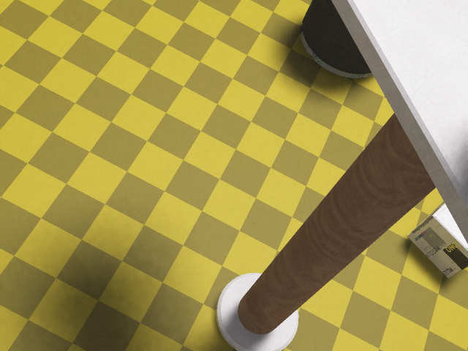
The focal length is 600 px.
further back: the spot at (x=287, y=188) or the spot at (x=395, y=10):
The spot at (x=287, y=188)
depth at the spot at (x=58, y=58):
474 mm
the spot at (x=214, y=229) camera range:
436 mm
nearest pick (the spot at (x=391, y=2), the spot at (x=433, y=236)):
The spot at (x=391, y=2)
depth at the spot at (x=320, y=252):
281 mm
